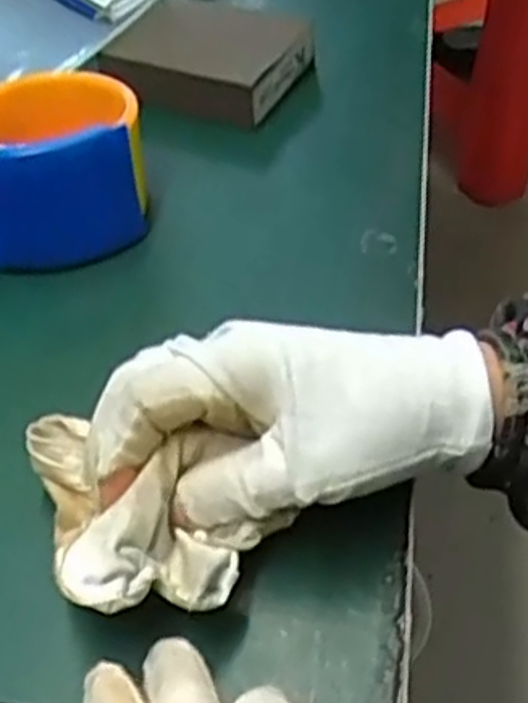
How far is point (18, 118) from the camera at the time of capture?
44.0 cm

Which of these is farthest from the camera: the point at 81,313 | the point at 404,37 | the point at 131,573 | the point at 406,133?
the point at 404,37

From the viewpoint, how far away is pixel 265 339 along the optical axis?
11.75 inches

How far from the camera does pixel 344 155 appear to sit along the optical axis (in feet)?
1.615

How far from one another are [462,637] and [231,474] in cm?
80.6

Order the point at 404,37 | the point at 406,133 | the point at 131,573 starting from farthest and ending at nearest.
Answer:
the point at 404,37 → the point at 406,133 → the point at 131,573

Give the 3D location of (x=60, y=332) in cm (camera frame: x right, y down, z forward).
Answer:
(-9.1, -0.8, 42.0)

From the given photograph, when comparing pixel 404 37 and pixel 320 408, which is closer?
pixel 320 408

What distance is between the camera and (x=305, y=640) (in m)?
0.296

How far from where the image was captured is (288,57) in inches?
20.64

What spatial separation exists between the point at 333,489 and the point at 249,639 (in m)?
0.058

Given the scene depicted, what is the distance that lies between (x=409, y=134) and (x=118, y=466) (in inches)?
10.83

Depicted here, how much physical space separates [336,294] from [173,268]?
0.259 ft

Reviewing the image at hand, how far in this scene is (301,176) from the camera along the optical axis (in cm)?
48.0

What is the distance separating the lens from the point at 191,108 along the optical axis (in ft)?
1.684

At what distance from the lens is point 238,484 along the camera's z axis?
0.955 feet

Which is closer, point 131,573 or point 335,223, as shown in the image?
point 131,573

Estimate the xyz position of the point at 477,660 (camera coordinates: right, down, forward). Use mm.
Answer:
(234, 339, 1016)

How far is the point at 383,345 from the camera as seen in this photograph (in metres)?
0.307

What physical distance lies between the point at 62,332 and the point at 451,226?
4.604 feet

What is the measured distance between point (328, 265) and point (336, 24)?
0.200m

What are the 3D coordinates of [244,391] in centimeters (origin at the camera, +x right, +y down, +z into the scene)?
(-0.6, 1.2, 29.1)

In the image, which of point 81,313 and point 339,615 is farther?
point 81,313
